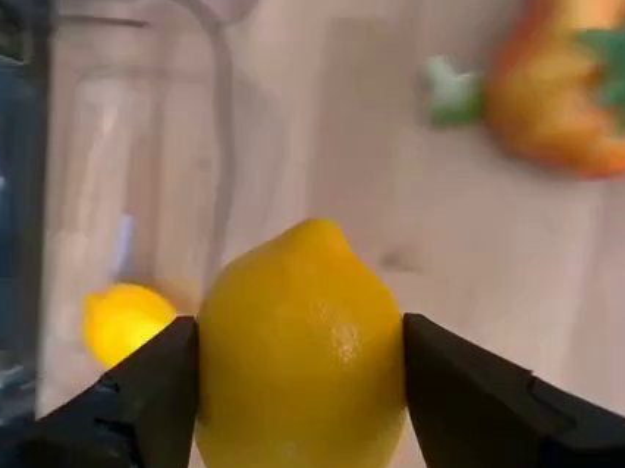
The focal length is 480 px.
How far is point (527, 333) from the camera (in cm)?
24.0
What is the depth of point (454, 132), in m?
0.242
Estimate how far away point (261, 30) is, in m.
0.271
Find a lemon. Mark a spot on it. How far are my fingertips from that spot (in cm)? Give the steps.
Where the fingertips would meet: pixel (303, 341), depth ~ 10.9 cm
Lemon: pixel (129, 311), depth ~ 27.2 cm
Forward = object depth - fingertip depth = 27.2 - 10.9 = 16.3 cm
Right of the fingertips ~ -8.3 cm
Down from the fingertips ~ 1.1 cm
Distance = sqrt(forward**2 + right**2 + down**2) = sqrt(16.3**2 + (-8.3)**2 + 1.1**2) = 18.3 cm
